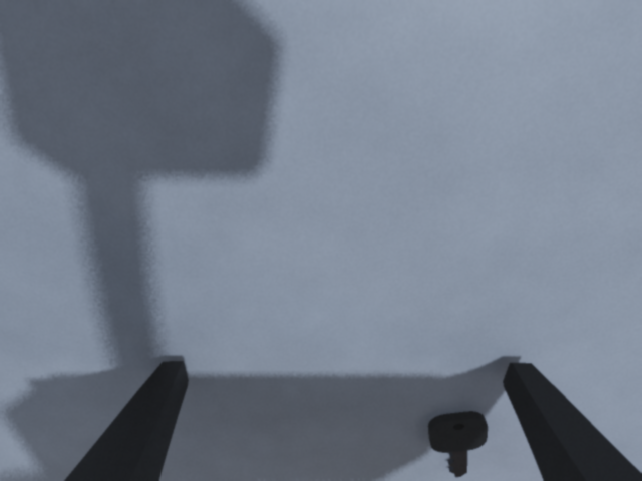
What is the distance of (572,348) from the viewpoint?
0.414ft

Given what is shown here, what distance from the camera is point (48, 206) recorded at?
0.318ft

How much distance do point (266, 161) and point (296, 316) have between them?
0.161 ft

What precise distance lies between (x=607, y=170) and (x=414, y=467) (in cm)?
13.6

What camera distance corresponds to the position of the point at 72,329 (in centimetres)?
12.0

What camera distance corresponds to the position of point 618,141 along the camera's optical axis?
8.9cm

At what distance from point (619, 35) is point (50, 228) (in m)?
0.135

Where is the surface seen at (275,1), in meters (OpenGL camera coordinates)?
(-0.009, 0.045, -0.074)

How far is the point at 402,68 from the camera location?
8.0 cm

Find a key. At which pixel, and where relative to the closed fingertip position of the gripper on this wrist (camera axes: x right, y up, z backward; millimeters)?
(457, 437), offset (43, -32, -21)

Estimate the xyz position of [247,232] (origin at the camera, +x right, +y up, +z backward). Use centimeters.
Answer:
(-1.9, 0.2, -10.2)

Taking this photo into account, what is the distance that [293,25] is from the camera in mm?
76

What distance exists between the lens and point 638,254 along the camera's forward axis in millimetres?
106

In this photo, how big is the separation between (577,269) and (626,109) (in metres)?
0.043

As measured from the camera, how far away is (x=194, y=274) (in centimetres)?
10.9
